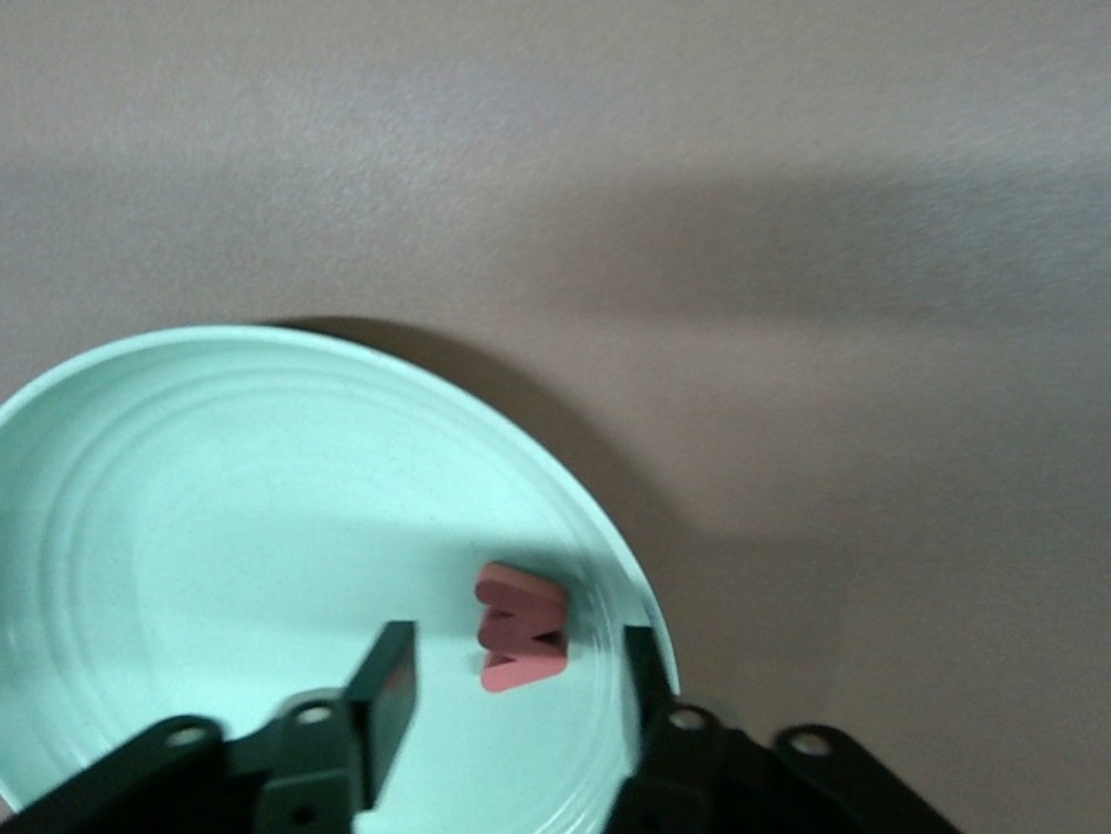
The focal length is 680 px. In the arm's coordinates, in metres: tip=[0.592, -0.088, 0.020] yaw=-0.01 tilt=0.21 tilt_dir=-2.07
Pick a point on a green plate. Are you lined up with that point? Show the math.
Green plate: pixel (209, 503)
Going straight down, the gripper lands at: (527, 643)
Error right in the picture: about -0.088 m
Error up in the picture: about 0.035 m
Picture right, in the arm's axes = (cos(yaw), sin(yaw)) = (cos(-0.01), sin(-0.01)) = (1.000, -0.010)
Picture up, in the arm's axes = (-sin(yaw), cos(yaw)) = (0.010, 1.000)
Move = error right * picture right + error up * picture up = -0.088 * (1.000, -0.010) + 0.035 * (0.010, 1.000) = (-0.088, 0.036) m
New position = tip + move = (0.592, -0.088) + (-0.088, 0.036) = (0.504, -0.052) m
Distance to move = sqrt((-0.088)^2 + 0.036^2) = 0.095 m
Lined up (within 0.02 m)? 0.095 >= 0.02, so no
